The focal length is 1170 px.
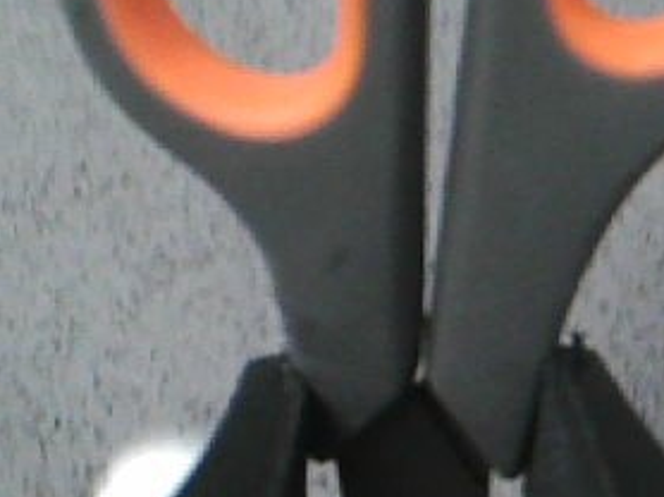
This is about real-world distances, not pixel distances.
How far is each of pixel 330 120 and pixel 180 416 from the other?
0.192 m

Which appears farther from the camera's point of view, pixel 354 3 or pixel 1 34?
pixel 1 34

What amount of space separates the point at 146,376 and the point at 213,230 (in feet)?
0.145

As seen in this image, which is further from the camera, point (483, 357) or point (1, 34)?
point (1, 34)

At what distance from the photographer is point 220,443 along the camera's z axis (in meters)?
0.093

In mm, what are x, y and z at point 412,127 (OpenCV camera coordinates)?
(6, -9, 90)

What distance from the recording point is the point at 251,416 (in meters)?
0.096

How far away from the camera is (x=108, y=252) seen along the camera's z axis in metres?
0.302

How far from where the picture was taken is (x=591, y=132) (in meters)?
0.086

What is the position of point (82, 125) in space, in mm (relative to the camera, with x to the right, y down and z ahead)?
(-69, -34, 330)

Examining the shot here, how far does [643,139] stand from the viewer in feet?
0.283

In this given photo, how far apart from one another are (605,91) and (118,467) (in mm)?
201

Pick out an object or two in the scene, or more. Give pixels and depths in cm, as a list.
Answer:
- scissors (373, 180): 9.1 cm

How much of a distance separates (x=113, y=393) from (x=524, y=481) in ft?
0.654

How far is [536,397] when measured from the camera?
3.93 inches

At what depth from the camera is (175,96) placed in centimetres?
9.0

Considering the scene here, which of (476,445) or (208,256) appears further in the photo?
(208,256)

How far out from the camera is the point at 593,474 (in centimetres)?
8.5
